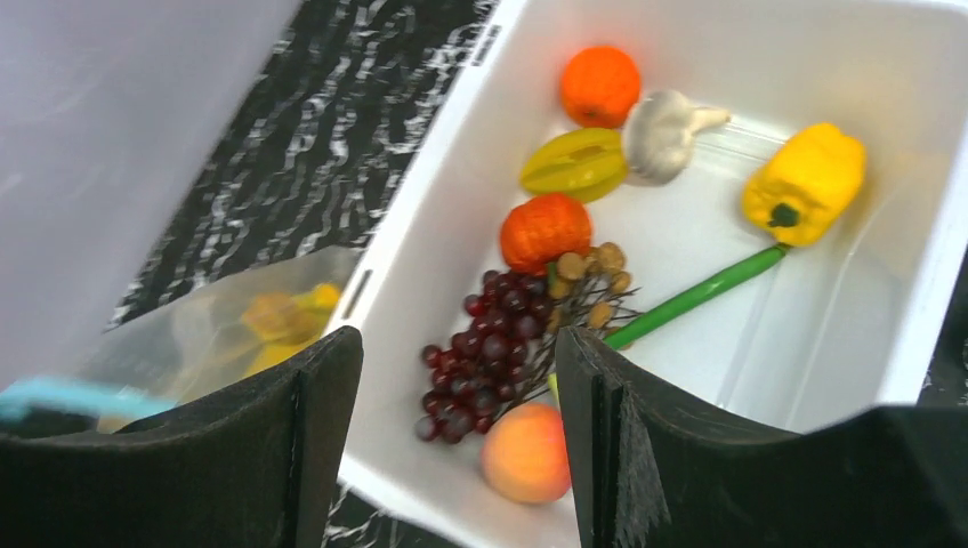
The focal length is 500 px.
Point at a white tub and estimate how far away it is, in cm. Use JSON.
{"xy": [805, 348], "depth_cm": 36.4}
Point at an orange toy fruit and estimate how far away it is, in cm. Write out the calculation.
Position in the image: (599, 79)
Endpoints: (601, 46), (601, 127)
Size in the image = 127 - 46 = 81 px
Actual size ~ 6.9 cm
Depth = focal length * actual size / size in the image = 500 * 6.9 / 81 = 42.6 cm
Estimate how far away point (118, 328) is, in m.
0.575
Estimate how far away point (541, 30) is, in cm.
40.2
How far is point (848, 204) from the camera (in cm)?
38.2
